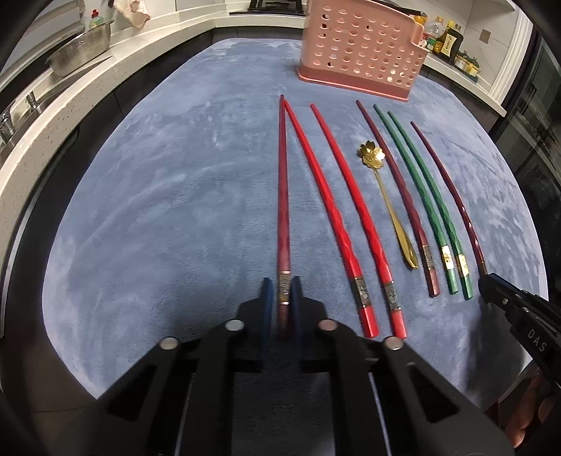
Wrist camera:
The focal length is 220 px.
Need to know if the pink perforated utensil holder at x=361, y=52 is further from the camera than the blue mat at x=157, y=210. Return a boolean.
true

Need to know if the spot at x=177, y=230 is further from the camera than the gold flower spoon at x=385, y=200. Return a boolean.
false

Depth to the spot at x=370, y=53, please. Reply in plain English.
In camera coordinates, the spot at x=370, y=53 has a depth of 20.1 cm.

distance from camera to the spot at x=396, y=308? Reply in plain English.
The camera sees the spot at x=396, y=308 at a depth of 11.8 cm.

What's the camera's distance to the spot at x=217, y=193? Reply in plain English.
The camera sees the spot at x=217, y=193 at a depth of 15.2 cm.

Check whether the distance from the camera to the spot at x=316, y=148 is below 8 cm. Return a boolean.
false

